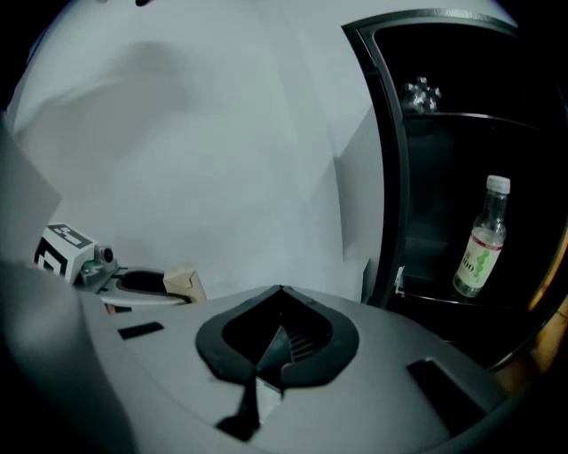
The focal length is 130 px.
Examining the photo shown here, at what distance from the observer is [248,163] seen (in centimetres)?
37.8

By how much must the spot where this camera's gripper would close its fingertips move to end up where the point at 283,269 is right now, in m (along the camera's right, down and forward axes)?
(0.004, 0.135, 0.419)

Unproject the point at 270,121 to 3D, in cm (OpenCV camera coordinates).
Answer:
(-5.1, -36.5, 41.4)

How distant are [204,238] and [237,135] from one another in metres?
0.303

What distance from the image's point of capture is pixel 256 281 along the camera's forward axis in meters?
0.433

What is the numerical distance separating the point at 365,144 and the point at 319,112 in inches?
8.14

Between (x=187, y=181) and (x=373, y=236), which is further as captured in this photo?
(x=373, y=236)

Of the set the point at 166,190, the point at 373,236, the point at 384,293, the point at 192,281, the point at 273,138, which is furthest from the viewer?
the point at 373,236

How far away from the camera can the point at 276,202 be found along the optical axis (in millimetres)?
469

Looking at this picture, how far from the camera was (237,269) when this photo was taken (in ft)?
1.246

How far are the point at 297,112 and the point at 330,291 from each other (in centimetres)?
88.7

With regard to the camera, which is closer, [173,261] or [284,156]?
[173,261]

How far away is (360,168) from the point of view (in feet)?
1.468

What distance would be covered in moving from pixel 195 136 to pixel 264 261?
1.382 ft

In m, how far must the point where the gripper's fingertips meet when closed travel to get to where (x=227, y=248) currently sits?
0.291

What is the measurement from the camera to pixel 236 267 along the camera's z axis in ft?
1.237

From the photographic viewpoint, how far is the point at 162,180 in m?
0.225

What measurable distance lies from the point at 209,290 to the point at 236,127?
473 millimetres

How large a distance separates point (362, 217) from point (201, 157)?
1.957 feet

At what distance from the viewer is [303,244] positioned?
1.983ft

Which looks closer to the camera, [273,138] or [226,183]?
[226,183]

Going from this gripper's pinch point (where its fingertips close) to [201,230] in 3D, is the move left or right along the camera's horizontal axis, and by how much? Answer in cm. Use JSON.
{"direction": "left", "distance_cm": 19.7}

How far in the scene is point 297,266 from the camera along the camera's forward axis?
59.2 cm

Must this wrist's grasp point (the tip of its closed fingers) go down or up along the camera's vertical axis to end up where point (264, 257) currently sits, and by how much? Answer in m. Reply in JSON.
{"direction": "down", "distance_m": 0.068}

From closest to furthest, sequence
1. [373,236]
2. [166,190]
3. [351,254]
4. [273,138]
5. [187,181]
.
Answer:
[166,190] → [187,181] → [273,138] → [373,236] → [351,254]

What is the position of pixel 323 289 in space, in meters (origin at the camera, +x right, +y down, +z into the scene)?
(0.227, 0.388, 0.713)

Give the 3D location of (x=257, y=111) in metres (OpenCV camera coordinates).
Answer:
(-0.090, -0.380, 0.372)
